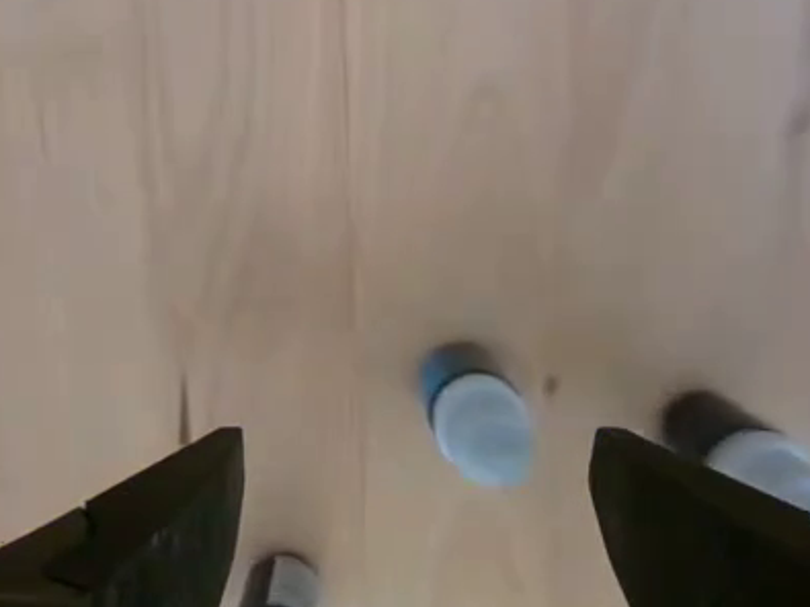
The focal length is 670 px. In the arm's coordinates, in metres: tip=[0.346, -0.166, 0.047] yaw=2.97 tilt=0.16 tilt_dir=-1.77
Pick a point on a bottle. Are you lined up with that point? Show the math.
Bottle: at (474, 421)
Spot straight below the gripper: (380, 385)
Gap right in the image ≈ 0.017 m
Gap up in the image ≈ -0.001 m
Image right, in the arm's axes = (cos(yaw), sin(yaw)) = (cos(2.97), sin(2.97)) = (-0.985, 0.171)
Image up, in the arm's axes = (-sin(yaw), cos(yaw)) = (-0.171, -0.985)
Move = gap right · image right + gap up · image up = 0.017 · (-0.985, 0.171) + (-0.001) · (-0.171, -0.985) = (-0.017, 0.004) m
Target = tip + move = (0.346, -0.166) + (-0.017, 0.004) = (0.329, -0.162) m
Distance to move = √((-0.017)² + 0.004²) = 0.017 m
Lined up (within 0.02 m)? 0.017 < 0.02, so yes
